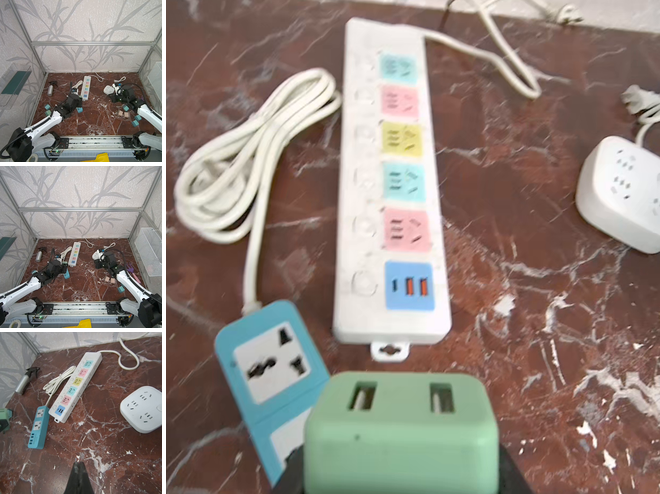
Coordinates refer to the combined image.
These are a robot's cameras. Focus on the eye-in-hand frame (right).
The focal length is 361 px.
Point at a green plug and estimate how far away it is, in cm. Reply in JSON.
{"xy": [398, 430], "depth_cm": 7.1}
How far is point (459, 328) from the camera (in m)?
0.28
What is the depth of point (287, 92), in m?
0.31
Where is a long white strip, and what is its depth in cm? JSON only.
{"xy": [396, 192], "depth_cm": 28.2}
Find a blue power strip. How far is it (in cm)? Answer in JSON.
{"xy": [273, 370], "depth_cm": 20.8}
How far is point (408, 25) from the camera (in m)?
0.43
